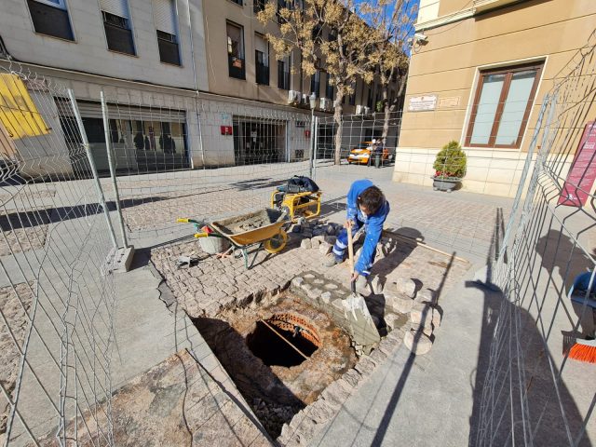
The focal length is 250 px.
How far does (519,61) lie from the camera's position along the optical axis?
7.02 metres

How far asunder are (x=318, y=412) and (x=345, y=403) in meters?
0.21

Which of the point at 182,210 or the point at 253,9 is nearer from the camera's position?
the point at 182,210

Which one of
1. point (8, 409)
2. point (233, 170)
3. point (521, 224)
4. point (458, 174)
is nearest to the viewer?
point (8, 409)

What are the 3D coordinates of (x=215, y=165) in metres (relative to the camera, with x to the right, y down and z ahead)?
(-4.26, -3.01, 13.08)

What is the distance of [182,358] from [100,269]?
1951 millimetres

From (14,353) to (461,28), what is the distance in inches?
460

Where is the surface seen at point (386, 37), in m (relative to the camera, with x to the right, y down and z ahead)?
(4.54, -9.47, 12.90)

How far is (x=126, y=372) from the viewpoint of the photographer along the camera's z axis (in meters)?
1.97

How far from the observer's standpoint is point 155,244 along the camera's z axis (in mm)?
4203

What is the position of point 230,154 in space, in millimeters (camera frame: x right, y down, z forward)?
(-3516, -3613, 13172)

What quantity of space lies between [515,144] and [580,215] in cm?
250

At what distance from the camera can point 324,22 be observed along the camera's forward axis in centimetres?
1236

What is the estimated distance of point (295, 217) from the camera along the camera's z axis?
200 inches

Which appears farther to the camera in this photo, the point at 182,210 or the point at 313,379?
the point at 182,210

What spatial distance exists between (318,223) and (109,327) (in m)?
3.90

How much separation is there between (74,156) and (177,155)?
9.13 m

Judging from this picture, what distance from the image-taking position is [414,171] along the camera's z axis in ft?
31.3

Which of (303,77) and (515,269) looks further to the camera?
(303,77)

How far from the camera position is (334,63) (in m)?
13.5

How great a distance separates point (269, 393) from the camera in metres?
2.15

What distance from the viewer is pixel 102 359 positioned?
2.05 m

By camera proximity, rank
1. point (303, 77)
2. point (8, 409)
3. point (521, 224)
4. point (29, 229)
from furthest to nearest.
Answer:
1. point (303, 77)
2. point (29, 229)
3. point (521, 224)
4. point (8, 409)
